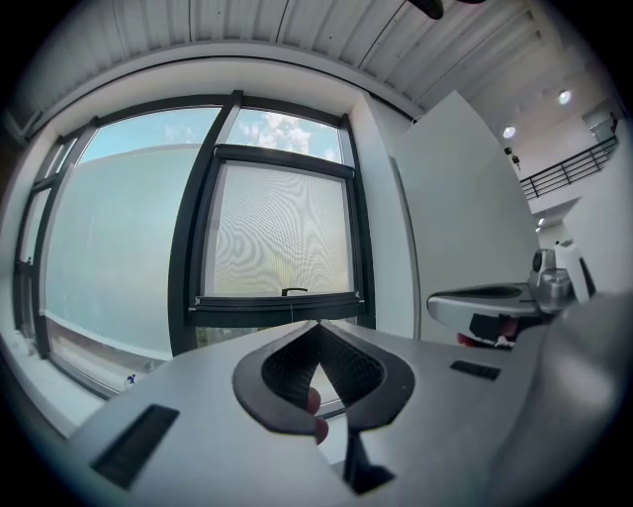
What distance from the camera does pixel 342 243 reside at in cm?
89.2

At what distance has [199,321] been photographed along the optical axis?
0.506 meters

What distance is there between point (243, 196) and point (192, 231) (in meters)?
0.324

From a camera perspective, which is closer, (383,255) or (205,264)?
(205,264)

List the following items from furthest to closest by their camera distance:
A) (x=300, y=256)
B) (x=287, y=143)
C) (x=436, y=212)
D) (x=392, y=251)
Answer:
(x=287, y=143)
(x=300, y=256)
(x=392, y=251)
(x=436, y=212)

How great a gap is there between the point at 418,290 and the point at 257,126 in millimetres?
1416

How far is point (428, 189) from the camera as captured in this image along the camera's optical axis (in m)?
0.463

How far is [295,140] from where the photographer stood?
0.948 m

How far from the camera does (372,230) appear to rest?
2.675 ft

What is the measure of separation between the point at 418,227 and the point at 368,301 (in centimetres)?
45.3

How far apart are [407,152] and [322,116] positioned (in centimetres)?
96.0

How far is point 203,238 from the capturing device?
0.585 meters

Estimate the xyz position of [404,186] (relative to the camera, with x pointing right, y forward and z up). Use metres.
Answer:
(0.389, 0.582, 0.287)

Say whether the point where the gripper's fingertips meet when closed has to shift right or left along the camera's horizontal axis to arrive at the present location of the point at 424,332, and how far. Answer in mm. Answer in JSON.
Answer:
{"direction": "right", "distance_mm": 397}

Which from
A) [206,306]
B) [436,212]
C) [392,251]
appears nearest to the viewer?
[436,212]

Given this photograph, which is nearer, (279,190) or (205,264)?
(205,264)

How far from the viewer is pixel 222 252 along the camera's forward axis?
0.654m

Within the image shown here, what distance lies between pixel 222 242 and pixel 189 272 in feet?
0.695

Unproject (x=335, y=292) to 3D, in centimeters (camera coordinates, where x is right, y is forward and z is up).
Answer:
(10.4, 79.7, -22.9)

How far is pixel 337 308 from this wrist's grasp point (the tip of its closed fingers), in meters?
0.670

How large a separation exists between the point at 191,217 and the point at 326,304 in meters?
0.744

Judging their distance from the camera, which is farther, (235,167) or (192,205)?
(235,167)

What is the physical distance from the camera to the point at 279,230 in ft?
2.537

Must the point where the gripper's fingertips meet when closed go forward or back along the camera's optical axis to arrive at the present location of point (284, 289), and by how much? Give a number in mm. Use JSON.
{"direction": "forward", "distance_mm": 592}

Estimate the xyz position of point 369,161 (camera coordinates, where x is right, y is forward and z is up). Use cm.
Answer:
(33.0, 82.8, 55.9)

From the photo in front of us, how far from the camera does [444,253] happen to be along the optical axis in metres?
0.411

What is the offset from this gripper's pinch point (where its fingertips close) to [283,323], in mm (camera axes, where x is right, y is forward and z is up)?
(-158, 517, -274)
